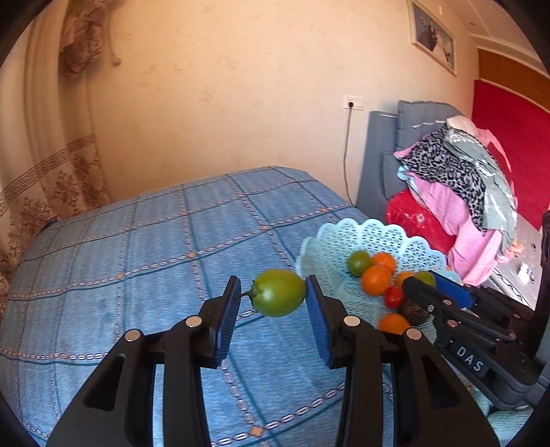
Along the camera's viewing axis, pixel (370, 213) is 60.0 inches out.
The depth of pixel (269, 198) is 16.6 inches.
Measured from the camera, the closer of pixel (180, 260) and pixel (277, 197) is pixel (180, 260).
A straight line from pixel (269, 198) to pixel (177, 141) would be 31.5 inches long.
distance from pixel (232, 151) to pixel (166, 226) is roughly 32.7 inches
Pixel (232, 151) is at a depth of 42.7 inches.
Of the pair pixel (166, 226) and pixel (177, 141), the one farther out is pixel (177, 141).
